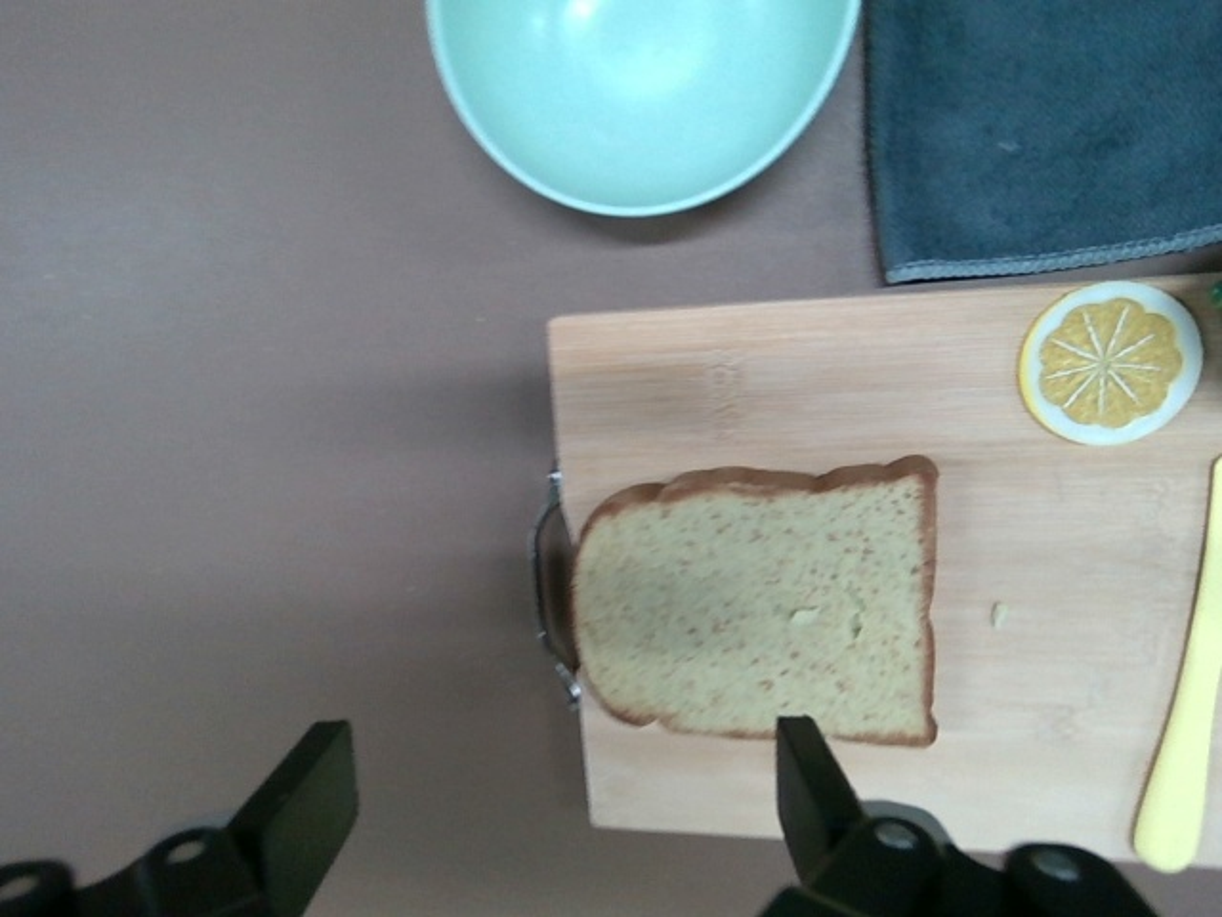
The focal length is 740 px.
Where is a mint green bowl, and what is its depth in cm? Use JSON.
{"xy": [621, 106], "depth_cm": 26.8}
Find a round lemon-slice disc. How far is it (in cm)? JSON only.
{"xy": [1110, 362], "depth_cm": 26.0}
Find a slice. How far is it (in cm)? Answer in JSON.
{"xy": [745, 597], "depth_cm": 29.3}
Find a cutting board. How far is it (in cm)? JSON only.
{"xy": [1062, 533], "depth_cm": 28.1}
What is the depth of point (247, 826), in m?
0.113
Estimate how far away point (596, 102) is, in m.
0.269
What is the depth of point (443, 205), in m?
0.301
